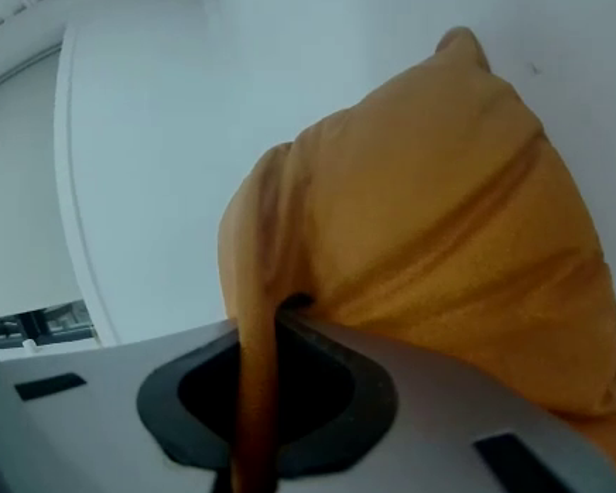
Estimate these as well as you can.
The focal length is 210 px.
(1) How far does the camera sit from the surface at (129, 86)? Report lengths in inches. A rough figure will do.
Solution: ~26in
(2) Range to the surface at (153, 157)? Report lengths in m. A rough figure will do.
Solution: ~0.79m
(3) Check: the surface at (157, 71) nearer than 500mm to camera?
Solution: no
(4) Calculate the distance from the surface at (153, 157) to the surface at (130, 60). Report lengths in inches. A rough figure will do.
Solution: ~25in
